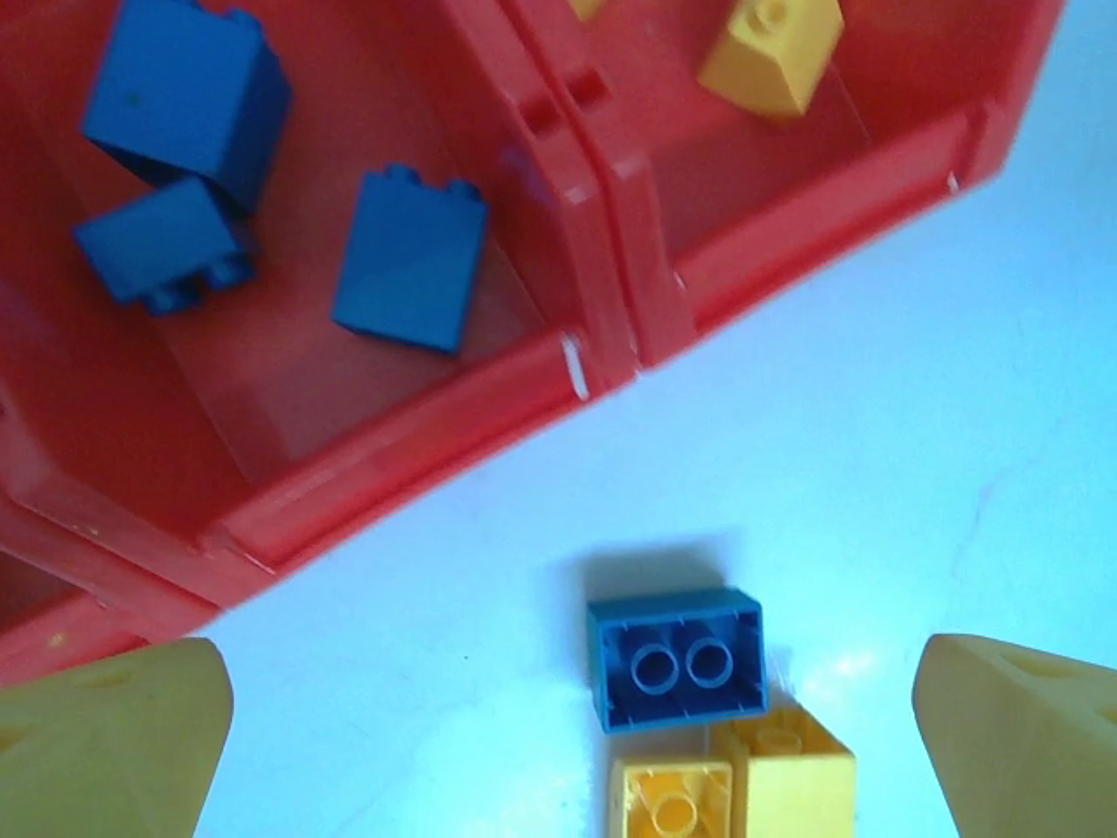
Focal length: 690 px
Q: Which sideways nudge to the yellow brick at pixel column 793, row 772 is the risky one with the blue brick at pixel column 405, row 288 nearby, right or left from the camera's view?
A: left
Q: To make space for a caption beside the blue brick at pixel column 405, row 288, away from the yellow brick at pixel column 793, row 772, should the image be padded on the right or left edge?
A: left
